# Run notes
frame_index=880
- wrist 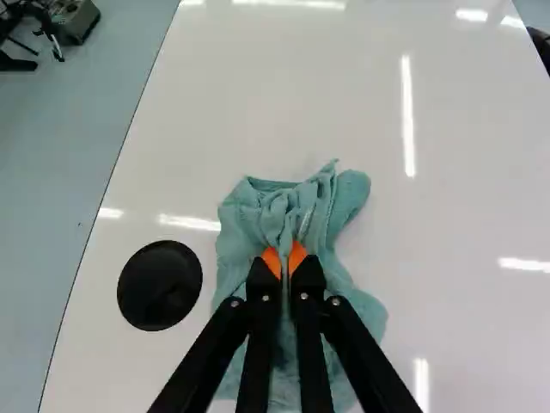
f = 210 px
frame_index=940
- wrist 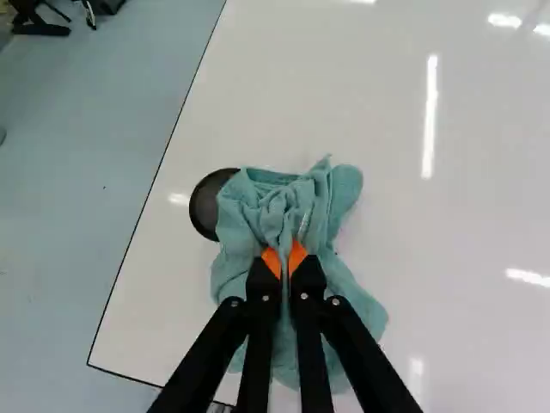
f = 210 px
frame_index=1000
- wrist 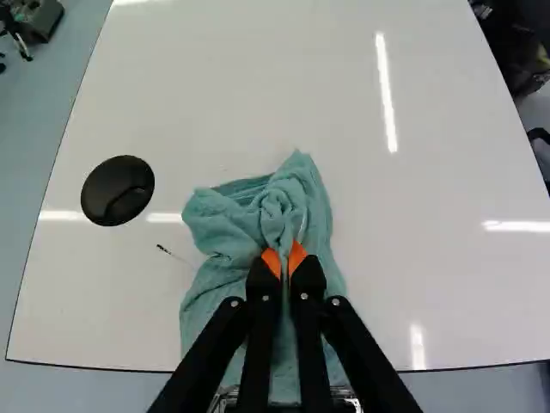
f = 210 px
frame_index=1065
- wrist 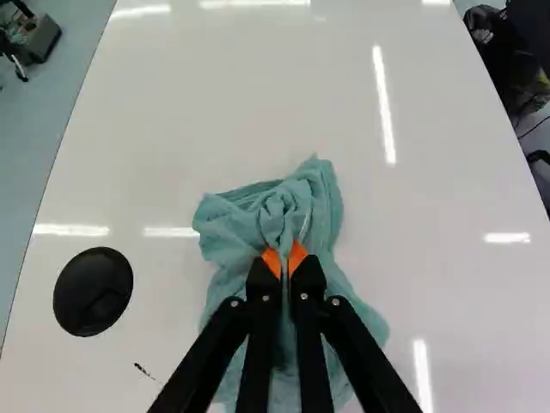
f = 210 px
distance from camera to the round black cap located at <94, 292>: 21.0 cm
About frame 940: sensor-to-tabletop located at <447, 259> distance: 21.0 cm
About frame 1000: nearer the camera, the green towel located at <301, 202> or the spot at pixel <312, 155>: The green towel located at <301, 202>
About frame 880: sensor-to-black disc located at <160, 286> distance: 21.0 cm
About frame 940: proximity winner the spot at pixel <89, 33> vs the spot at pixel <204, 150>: The spot at pixel <204, 150>
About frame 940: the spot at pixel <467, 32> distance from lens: 29.6 cm
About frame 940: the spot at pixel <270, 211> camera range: 16.9 cm
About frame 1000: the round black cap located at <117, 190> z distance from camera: 24.0 cm
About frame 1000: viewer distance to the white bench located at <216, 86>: 27.4 cm
